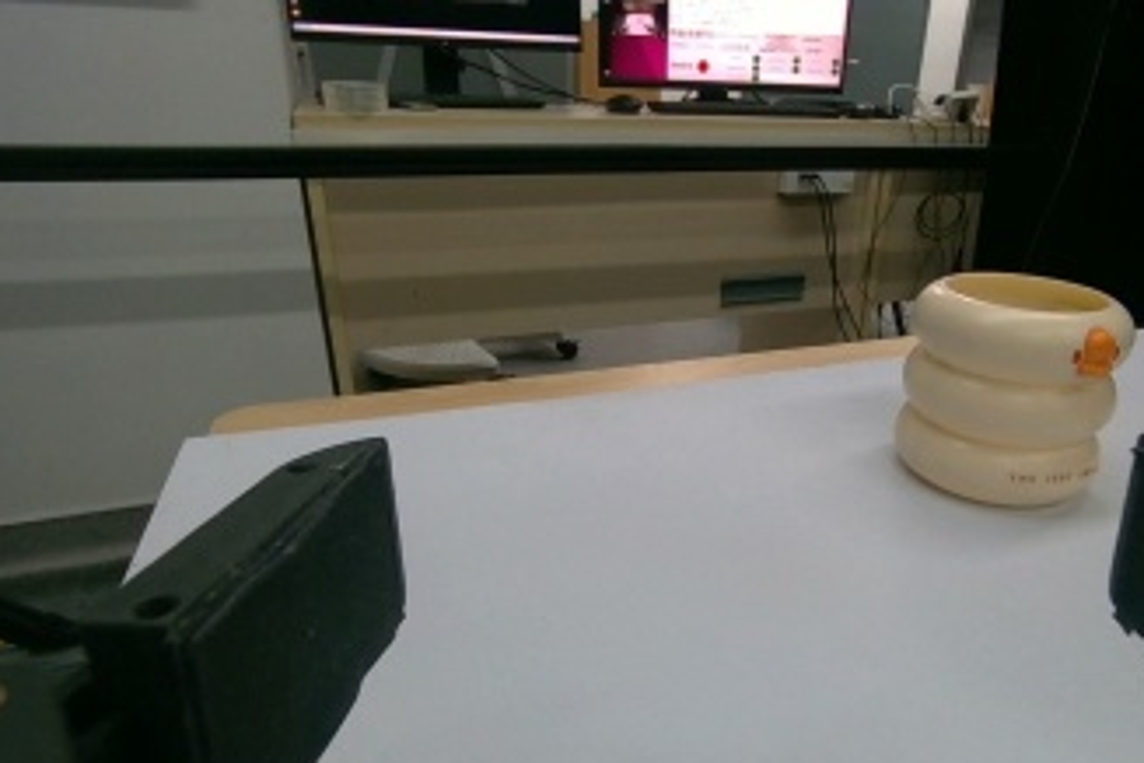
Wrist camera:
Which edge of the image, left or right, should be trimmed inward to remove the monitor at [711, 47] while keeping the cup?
left
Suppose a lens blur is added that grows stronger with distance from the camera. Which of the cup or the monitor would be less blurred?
the cup
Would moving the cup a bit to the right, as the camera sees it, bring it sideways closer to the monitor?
no
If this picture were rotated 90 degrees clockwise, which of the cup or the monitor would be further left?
the cup
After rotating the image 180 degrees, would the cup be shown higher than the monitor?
yes
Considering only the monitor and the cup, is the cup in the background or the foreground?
the foreground
